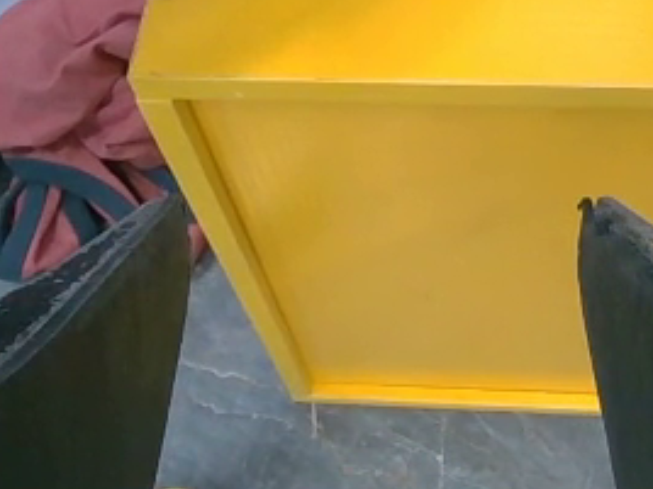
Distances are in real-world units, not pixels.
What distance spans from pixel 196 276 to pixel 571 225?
0.337 metres

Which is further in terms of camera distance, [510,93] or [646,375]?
[510,93]

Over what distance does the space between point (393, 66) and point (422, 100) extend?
14mm

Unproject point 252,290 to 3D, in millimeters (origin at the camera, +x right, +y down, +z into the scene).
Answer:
(-33, 20, 443)

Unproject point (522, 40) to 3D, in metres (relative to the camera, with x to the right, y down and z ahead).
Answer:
(0.060, -0.062, 0.282)

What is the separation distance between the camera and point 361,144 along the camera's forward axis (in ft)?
1.070

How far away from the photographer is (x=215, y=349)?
62.8 cm

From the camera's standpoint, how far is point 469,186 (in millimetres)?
348

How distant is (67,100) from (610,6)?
43.8cm

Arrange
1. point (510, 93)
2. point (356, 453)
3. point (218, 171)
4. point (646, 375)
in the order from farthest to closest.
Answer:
point (356, 453)
point (218, 171)
point (510, 93)
point (646, 375)

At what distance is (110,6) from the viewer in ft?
2.157

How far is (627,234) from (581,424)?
1.576ft

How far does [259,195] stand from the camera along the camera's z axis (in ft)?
1.224

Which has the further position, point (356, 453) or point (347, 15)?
point (356, 453)

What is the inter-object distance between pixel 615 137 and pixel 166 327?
8.22 inches

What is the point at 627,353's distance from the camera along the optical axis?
4.74 inches

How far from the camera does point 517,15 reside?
286mm

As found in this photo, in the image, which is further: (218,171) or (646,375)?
(218,171)

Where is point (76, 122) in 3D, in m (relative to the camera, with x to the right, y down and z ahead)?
(-0.165, -0.082, 0.640)

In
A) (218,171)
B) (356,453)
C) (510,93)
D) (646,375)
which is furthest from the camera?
(356,453)

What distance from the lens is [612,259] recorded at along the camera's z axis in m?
0.126

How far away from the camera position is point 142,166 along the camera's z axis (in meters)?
0.661

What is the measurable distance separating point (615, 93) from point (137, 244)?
0.190 metres
